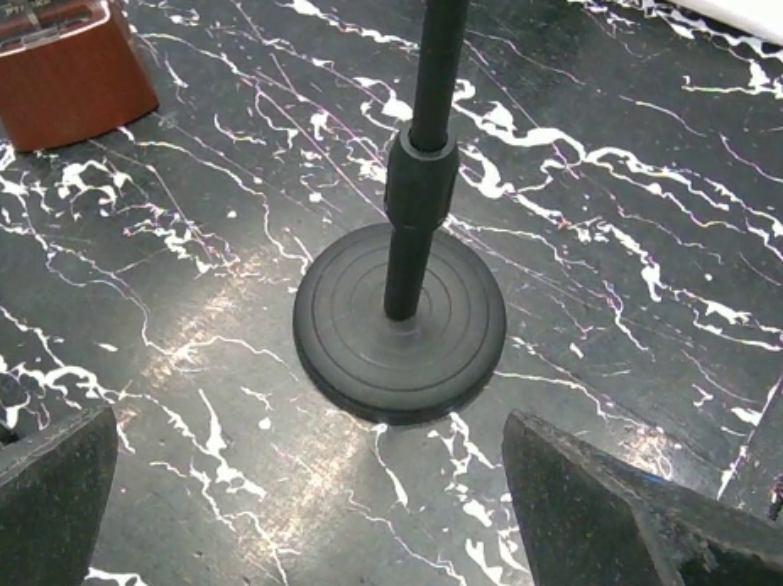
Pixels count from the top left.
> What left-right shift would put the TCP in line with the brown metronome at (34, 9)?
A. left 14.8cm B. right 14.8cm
A
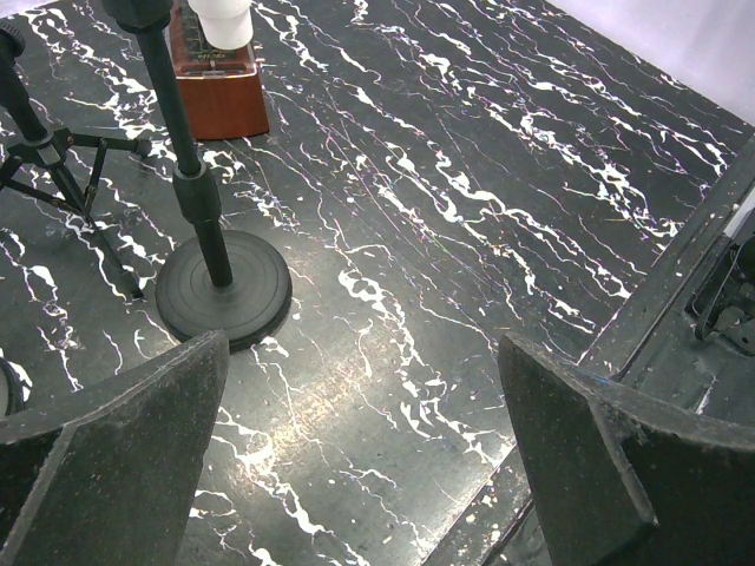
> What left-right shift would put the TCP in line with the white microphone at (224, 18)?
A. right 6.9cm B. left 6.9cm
B
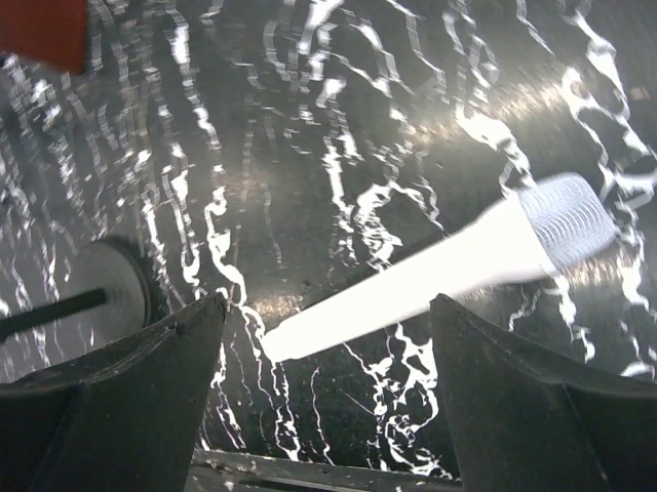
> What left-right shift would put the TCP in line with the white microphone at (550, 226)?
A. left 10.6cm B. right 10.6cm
B
